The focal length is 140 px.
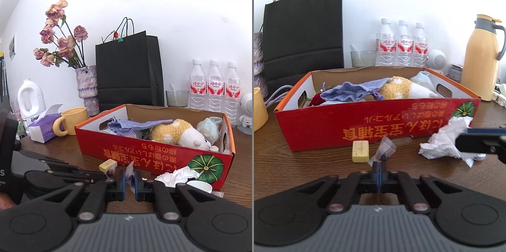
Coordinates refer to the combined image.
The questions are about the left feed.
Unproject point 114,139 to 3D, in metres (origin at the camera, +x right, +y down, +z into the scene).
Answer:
(-0.021, 0.025, 0.265)

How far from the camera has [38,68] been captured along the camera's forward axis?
1.046m

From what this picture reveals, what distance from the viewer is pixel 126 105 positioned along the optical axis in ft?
1.640

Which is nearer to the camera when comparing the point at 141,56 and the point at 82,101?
the point at 141,56

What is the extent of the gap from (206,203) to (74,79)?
91.1 cm

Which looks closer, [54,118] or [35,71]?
[54,118]

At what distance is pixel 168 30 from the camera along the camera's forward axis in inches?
17.87

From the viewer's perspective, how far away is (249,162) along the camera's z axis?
0.228 metres

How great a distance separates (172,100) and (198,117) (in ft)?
0.453

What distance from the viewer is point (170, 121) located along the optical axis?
0.337 meters

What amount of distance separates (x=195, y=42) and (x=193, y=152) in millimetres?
444

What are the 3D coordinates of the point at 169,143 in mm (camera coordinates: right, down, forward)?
(95, 36, 305)

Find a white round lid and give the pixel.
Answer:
(199, 186)

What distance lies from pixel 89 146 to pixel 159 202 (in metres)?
0.275

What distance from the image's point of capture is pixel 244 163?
227 millimetres

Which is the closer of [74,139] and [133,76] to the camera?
[74,139]

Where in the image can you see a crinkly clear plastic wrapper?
[129, 172]

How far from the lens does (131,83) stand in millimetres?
504

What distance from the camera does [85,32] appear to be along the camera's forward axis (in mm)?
479
